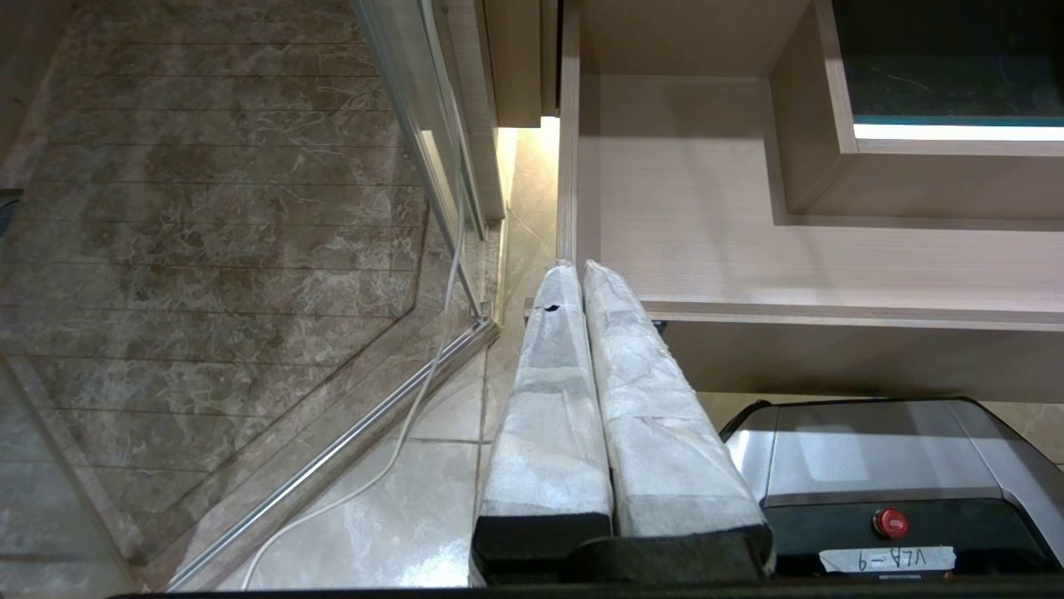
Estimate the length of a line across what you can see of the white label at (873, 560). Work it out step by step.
Actual span ≈ 12.9 cm
Opposite edges: (821, 562), (955, 557)
Span in the image = sqrt((955 - 821)^2 + (562 - 557)^2) = 134 px
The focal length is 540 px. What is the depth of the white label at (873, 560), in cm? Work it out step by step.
Depth = focal length * actual span / span in the image = 540 * 12.9 / 134 = 52.0 cm
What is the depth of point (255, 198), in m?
0.904
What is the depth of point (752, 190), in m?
0.611
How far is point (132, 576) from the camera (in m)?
0.694
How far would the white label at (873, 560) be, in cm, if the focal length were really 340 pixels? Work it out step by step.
Depth = focal length * actual span / span in the image = 340 * 12.9 / 134 = 32.7 cm
